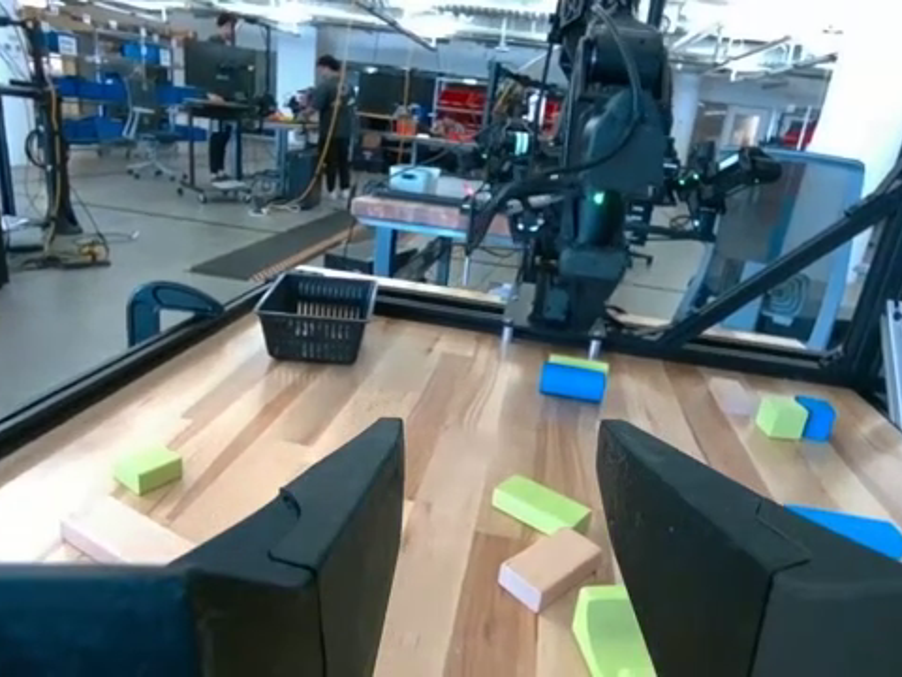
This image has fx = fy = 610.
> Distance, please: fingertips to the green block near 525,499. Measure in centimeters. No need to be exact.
Around 32 cm, I'd say.
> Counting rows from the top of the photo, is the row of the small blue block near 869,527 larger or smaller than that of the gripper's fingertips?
The row number is larger for the small blue block near 869,527.
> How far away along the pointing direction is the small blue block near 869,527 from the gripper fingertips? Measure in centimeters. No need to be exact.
26 cm.
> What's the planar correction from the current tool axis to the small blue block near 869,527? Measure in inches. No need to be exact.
To center the small blue block near 869,527 on the tool axis, the gripper moves 11 in to the right and 8 in down.
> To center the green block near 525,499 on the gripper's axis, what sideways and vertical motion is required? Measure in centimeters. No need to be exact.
In the gripper's own frame, pointing the fingers straight at the green block near 525,499 calls for a shift of 4 cm to the right and 19 cm down.
